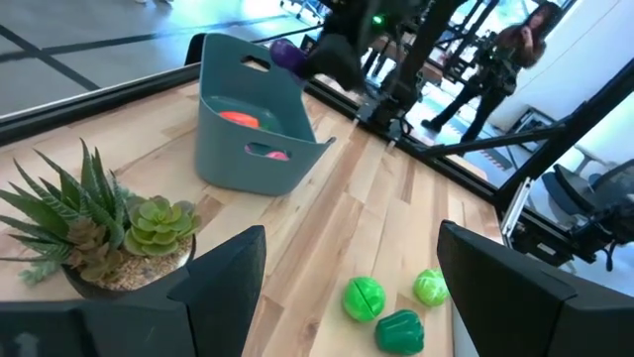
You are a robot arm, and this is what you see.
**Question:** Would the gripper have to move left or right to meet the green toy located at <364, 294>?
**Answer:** Right

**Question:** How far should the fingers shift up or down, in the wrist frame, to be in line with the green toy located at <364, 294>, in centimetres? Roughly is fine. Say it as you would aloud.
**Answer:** Down by nineteen centimetres

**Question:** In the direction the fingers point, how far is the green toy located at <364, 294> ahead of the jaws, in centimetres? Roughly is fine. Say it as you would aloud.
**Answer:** Twenty-one centimetres

